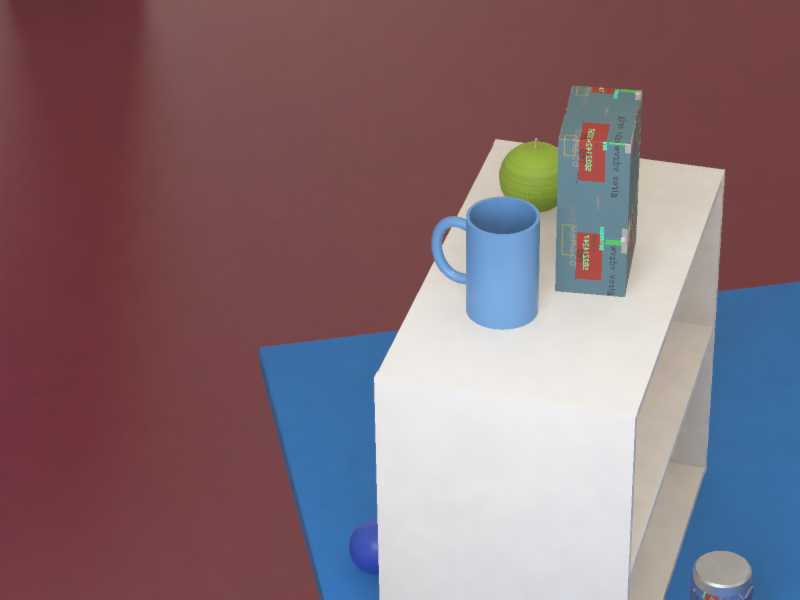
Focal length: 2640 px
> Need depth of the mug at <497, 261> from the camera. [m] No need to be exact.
2.3
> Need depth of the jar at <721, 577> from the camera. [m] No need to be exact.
2.5
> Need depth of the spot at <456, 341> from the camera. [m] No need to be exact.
2.4
